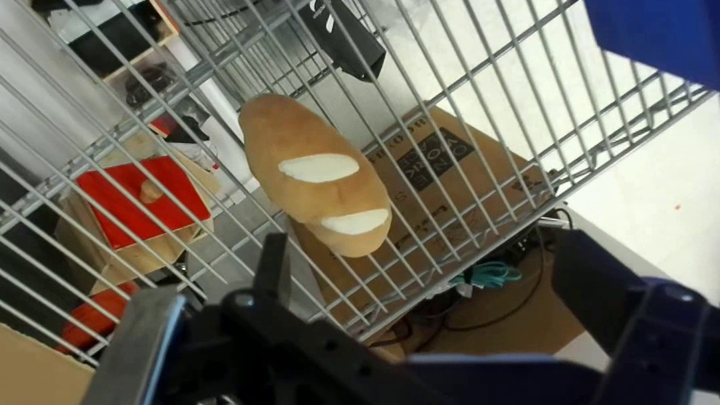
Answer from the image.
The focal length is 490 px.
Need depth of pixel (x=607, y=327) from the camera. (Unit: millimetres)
139

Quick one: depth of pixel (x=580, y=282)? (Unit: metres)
0.152

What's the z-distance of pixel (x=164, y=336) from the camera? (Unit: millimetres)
100

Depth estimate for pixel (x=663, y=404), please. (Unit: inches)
3.2

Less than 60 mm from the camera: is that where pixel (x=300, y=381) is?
no

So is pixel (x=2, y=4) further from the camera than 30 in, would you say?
no

